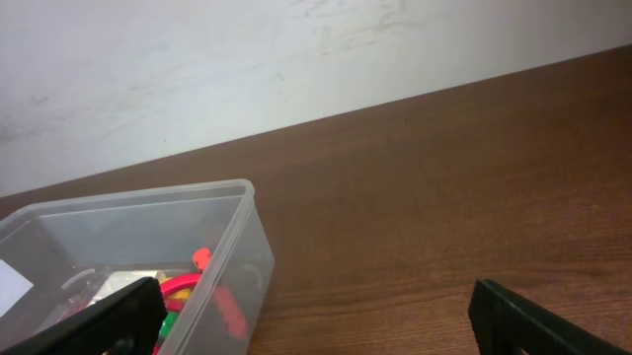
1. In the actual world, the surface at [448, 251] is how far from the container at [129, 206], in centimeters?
32.5 cm
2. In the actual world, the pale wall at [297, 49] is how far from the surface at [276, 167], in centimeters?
21.2 cm
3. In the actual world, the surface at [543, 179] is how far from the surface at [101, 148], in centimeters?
75.6 cm
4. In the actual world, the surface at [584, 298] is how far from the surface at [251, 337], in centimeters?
25.9 cm
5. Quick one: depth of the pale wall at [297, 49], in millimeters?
554 mm
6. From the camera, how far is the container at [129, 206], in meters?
0.338 m
